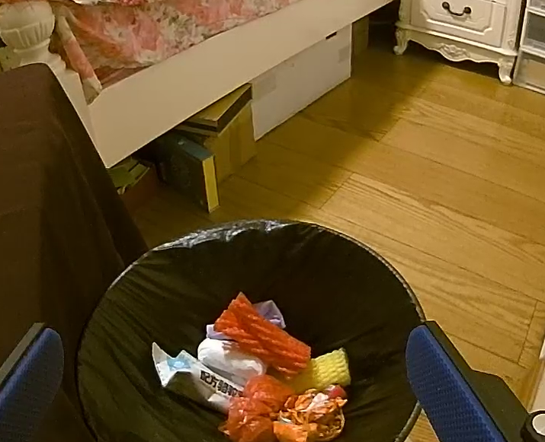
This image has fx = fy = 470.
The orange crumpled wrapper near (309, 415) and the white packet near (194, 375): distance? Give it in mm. Approx. 98 mm.
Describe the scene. A round bin with a black liner stands on a wooden floor, holding some crumpled wrappers in red, orange, yellow and white. Behind it is a white bed with floral fabric and boxes stored underneath. Part of a white cabinet is visible in the background.
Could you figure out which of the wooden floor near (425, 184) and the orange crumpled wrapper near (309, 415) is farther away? The wooden floor.
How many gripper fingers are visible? Two gripper fingers are visible.
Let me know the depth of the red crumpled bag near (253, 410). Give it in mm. Approx. 349 mm.
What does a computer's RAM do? It temporarily holds the data and programs the computer is currently using.
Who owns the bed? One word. Unknown
